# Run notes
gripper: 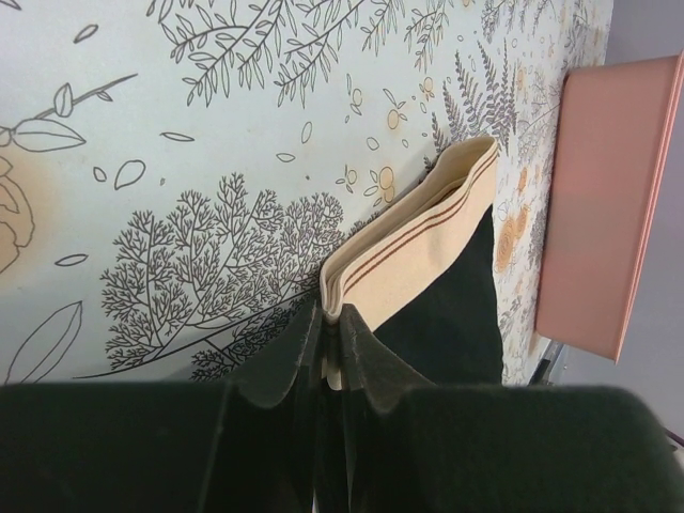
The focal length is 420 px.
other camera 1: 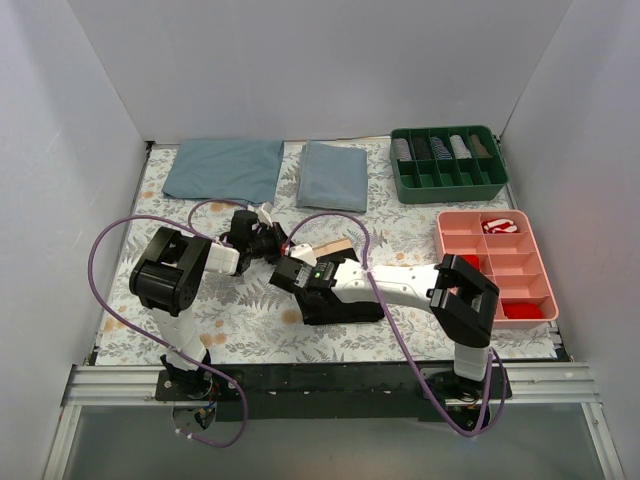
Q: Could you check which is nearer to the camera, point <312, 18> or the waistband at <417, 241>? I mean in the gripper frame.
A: point <312, 18>
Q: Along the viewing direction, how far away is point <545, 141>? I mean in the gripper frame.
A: 37.5 cm
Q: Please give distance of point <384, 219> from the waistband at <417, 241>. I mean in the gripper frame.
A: 2.0 cm
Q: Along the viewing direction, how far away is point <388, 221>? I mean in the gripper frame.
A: 17.8 cm
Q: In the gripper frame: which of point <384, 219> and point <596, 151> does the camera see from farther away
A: point <596, 151>
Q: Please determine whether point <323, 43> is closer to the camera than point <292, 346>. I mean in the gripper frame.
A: no
